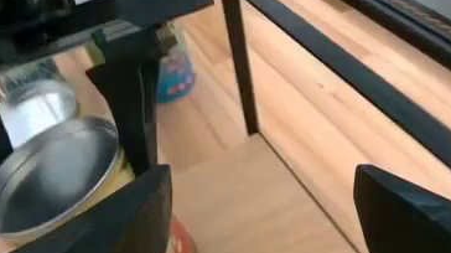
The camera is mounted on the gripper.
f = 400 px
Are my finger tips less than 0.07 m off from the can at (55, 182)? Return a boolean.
false
